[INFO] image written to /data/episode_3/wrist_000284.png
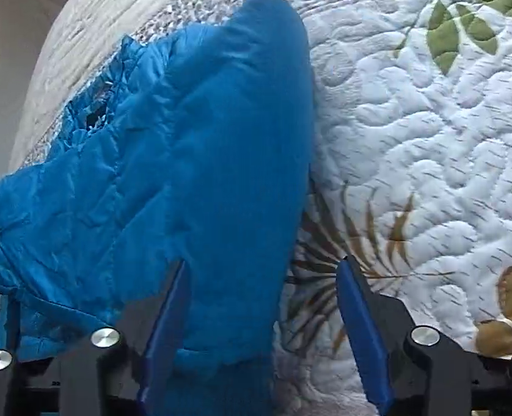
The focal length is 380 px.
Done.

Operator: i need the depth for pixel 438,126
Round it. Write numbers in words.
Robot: Seventeen centimetres.
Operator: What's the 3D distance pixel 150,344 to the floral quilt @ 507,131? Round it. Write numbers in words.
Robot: Eighteen centimetres.
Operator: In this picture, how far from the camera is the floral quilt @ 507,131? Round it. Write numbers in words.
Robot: Fifteen centimetres.
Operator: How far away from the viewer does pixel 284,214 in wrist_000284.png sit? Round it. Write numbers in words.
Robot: Eighteen centimetres.
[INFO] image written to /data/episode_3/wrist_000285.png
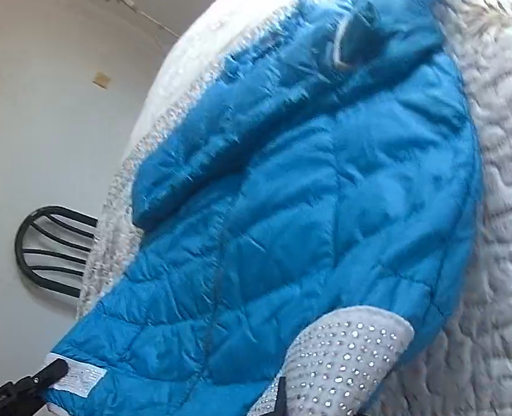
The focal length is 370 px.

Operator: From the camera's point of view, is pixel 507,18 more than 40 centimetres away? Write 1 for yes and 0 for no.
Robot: 0
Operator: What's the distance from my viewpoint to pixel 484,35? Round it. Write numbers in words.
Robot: Twenty-three centimetres.
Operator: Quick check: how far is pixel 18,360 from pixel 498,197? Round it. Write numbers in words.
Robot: One hundred forty-six centimetres.
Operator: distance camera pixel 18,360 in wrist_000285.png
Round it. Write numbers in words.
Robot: One hundred seven centimetres.
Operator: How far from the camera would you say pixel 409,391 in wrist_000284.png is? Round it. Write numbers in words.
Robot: Seven centimetres.
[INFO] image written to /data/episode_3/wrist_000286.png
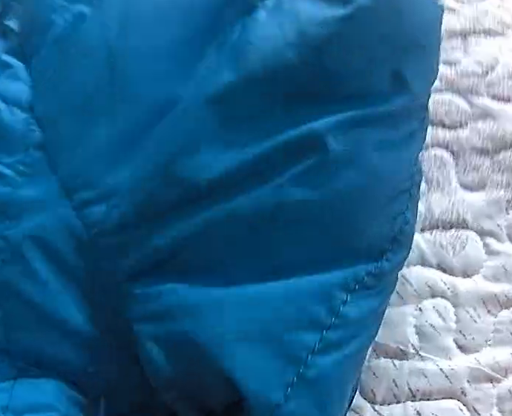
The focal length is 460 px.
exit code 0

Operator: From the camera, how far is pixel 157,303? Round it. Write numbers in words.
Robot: Ten centimetres.
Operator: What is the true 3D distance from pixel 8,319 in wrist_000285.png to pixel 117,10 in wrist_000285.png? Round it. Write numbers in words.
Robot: One hundred sixty-two centimetres.
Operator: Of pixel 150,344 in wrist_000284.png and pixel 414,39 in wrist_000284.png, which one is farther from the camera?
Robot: Pixel 414,39 in wrist_000284.png.
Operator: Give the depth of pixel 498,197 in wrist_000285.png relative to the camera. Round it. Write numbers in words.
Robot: Eighteen centimetres.
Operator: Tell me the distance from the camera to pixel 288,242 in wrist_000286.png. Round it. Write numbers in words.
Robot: Eleven centimetres.
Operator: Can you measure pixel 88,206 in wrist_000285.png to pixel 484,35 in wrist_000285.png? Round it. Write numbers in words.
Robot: One hundred fifty-three centimetres.
